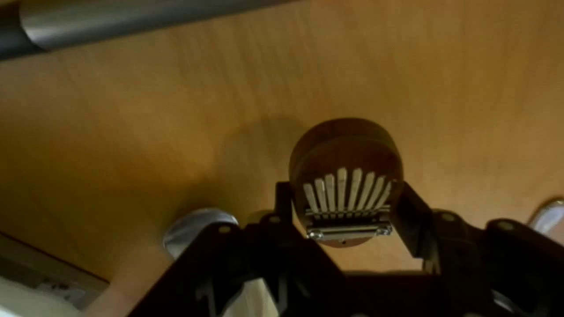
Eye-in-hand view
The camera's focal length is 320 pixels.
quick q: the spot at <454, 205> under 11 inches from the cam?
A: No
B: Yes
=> B
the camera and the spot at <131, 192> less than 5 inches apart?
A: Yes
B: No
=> B
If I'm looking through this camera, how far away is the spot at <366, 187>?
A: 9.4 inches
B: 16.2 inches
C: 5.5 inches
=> C
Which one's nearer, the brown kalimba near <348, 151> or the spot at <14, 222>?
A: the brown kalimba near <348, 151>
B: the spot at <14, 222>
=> A
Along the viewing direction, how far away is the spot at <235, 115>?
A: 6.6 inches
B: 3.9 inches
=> A
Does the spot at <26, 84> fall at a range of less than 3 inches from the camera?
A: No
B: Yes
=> A
